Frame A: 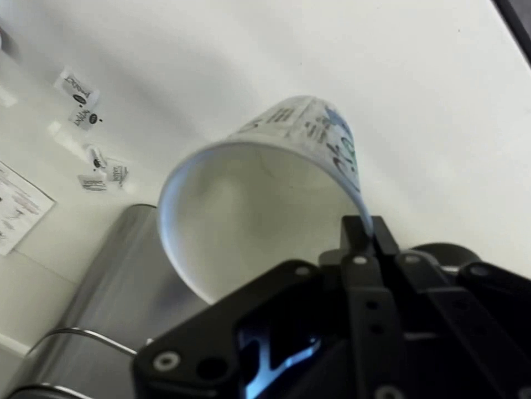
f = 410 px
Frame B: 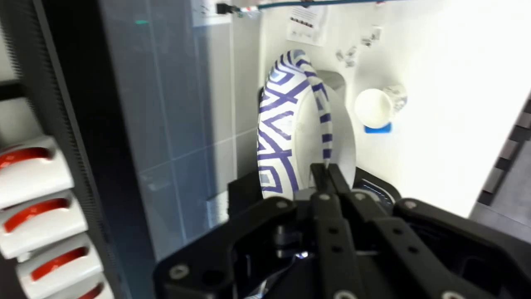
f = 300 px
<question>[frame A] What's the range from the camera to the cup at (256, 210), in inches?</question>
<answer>Approximately 8.2 inches.</answer>
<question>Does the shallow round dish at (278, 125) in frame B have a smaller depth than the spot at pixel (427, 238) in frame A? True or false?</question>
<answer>True.</answer>
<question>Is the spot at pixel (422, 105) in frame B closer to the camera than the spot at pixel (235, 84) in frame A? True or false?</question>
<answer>False.</answer>
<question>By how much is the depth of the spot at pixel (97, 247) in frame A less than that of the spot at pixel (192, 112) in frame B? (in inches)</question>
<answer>11.2 inches.</answer>
